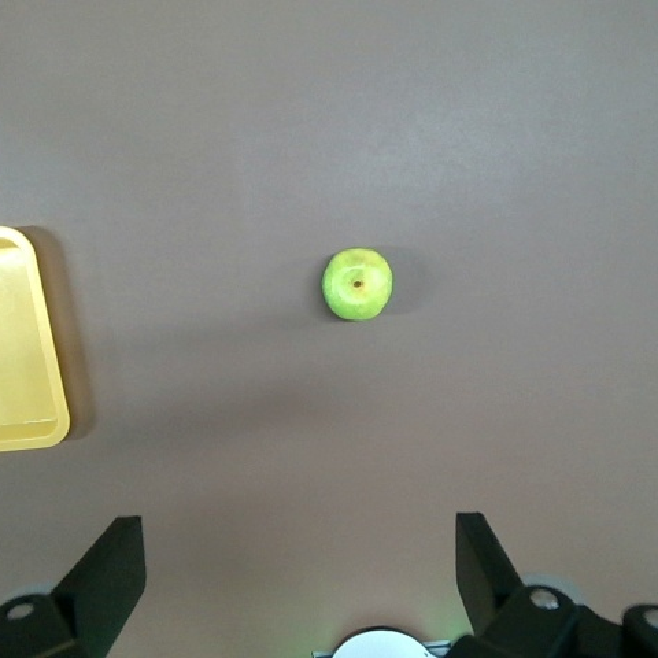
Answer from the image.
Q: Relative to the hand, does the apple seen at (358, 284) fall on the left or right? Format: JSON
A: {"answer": "right"}
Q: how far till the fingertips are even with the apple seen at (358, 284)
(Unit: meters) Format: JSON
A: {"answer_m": 0.398}
